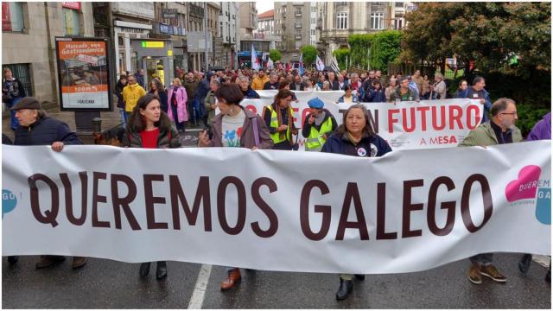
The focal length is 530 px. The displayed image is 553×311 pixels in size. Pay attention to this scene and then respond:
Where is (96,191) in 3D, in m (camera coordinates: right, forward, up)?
(-1.43, 4.23, -0.28)

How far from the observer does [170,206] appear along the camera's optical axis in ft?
13.6

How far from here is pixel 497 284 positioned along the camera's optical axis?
4480mm

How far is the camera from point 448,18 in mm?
16203

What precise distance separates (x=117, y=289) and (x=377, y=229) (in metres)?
2.19

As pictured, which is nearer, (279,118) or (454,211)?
(454,211)

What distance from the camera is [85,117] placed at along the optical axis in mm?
13219

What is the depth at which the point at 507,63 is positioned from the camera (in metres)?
13.1

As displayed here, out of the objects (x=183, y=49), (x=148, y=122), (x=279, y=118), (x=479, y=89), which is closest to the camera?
(x=148, y=122)

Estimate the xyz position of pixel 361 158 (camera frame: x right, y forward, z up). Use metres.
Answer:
(0.62, 3.90, -0.02)

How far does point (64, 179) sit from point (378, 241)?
2521mm

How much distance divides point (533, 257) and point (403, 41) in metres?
15.6

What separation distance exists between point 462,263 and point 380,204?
1.53m

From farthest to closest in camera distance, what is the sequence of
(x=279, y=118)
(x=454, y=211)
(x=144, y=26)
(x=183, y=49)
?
(x=183, y=49) > (x=144, y=26) > (x=279, y=118) > (x=454, y=211)

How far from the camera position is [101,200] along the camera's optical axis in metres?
4.23

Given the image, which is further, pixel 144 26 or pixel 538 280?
pixel 144 26

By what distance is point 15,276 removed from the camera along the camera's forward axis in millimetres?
4742

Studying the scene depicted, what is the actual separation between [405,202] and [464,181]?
1.55 ft

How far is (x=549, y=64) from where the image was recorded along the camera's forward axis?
11.9 meters

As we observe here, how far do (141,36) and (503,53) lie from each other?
2599cm

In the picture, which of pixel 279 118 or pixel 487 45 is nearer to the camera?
pixel 279 118

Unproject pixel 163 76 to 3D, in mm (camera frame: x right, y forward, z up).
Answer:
(-5045, 23844, 3537)

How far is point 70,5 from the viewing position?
890 inches
